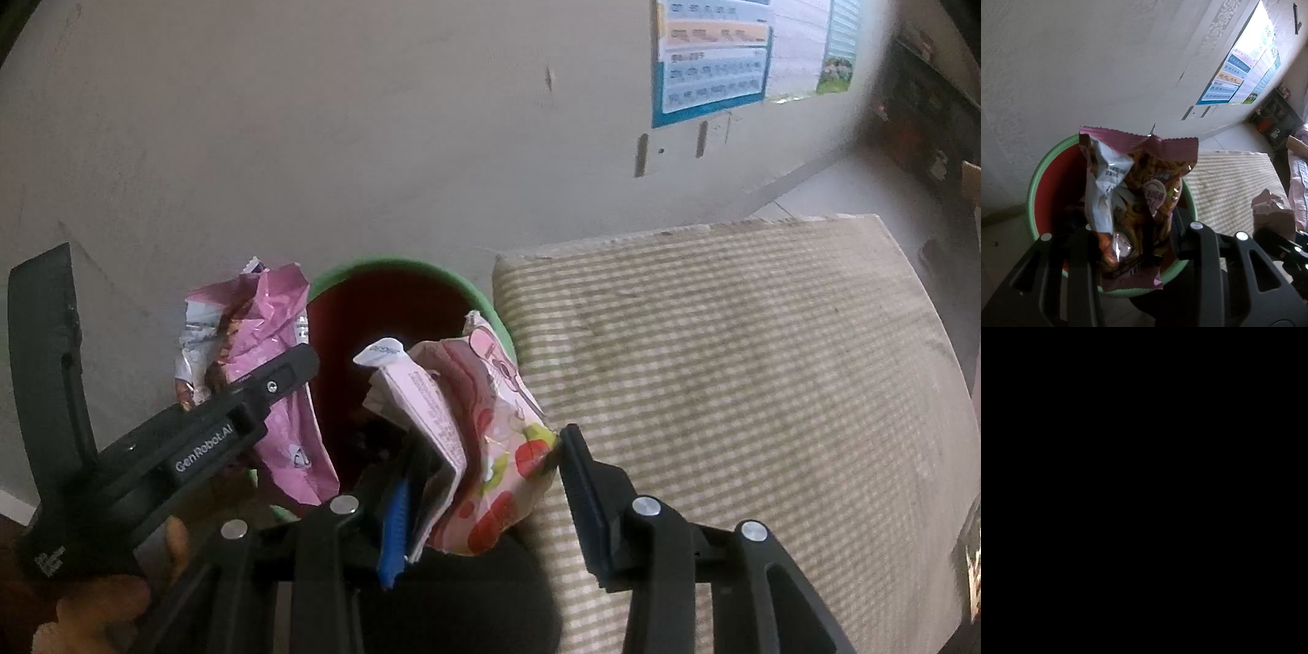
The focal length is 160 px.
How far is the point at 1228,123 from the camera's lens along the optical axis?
1.26m

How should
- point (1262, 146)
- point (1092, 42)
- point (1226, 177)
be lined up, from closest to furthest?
point (1092, 42)
point (1226, 177)
point (1262, 146)

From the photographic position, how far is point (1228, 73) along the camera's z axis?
53.5 centimetres

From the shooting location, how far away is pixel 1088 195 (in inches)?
2.63

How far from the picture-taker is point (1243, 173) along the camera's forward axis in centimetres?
37.5

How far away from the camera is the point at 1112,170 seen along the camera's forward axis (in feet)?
0.25

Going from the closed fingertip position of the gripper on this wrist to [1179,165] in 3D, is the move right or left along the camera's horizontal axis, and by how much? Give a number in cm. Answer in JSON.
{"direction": "right", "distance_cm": 2.0}

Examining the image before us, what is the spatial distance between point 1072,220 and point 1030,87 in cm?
28.1

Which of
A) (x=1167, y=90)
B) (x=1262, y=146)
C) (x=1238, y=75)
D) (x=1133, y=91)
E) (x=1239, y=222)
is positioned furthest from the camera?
(x=1262, y=146)

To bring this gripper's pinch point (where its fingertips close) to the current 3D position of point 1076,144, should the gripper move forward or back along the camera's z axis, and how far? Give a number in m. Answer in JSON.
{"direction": "forward", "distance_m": 0.098}

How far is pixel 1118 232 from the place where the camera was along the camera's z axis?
0.07 m

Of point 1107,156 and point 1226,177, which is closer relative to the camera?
point 1107,156

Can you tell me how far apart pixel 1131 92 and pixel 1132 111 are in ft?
0.25

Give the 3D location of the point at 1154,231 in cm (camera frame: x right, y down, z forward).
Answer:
(0.5, 3.7, 7.9)

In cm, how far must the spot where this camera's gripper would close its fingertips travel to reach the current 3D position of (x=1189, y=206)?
11.9

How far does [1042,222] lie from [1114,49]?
33.2cm

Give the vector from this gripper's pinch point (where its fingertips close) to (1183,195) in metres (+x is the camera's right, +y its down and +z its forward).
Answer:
(0.060, 0.020, 0.105)

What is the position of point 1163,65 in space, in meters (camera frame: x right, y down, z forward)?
(0.047, -0.253, 0.340)

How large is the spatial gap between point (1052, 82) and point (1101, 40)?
120 mm

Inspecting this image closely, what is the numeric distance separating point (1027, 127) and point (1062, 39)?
0.668 feet

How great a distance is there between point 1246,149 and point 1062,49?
1.78 meters

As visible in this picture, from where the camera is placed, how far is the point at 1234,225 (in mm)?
268

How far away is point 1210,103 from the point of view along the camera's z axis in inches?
27.58

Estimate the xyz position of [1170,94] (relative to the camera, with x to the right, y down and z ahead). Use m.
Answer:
(0.083, -0.225, 0.468)

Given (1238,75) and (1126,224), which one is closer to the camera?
(1126,224)

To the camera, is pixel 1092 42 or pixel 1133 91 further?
pixel 1133 91

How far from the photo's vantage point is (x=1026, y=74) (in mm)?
176
